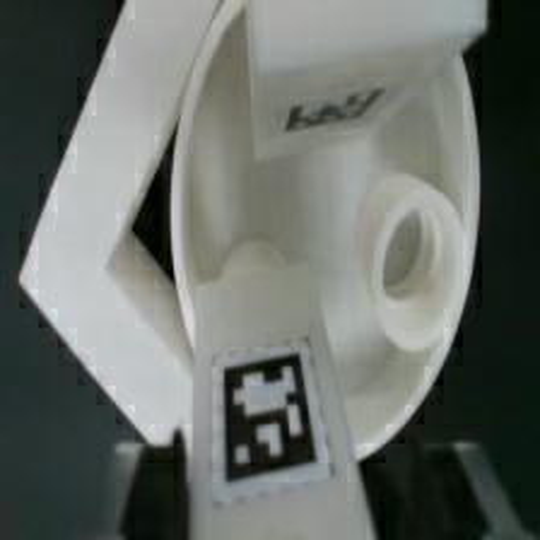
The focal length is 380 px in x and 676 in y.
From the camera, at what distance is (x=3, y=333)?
15.2cm

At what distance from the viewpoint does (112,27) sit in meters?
0.137

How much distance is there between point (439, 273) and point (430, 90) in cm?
3.7

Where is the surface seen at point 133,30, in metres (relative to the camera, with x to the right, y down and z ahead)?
(-0.040, -0.038, 0.110)

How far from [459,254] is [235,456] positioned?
89 millimetres

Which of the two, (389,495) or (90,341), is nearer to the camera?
(90,341)

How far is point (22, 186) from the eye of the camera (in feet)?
0.472

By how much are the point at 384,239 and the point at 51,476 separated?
0.148m

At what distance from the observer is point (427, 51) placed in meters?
0.061

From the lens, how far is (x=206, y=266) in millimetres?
140

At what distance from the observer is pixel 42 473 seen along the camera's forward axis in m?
0.164

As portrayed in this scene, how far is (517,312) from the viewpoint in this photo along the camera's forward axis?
0.166 m

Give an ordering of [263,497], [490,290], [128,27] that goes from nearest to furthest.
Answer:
1. [263,497]
2. [128,27]
3. [490,290]

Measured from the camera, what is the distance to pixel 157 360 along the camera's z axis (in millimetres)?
127

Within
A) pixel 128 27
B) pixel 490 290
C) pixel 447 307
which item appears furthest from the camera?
pixel 490 290

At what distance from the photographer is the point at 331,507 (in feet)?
0.247

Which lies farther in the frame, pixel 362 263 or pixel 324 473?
pixel 362 263

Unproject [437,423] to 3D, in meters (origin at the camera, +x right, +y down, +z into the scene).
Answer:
(0.074, 0.040, 0.172)

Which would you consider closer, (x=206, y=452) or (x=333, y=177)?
(x=206, y=452)

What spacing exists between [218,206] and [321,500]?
8.0 cm

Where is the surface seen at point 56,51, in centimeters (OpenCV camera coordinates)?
(-7.8, -4.3, 13.7)

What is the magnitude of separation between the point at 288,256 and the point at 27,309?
10.4cm

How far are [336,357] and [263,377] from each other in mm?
66
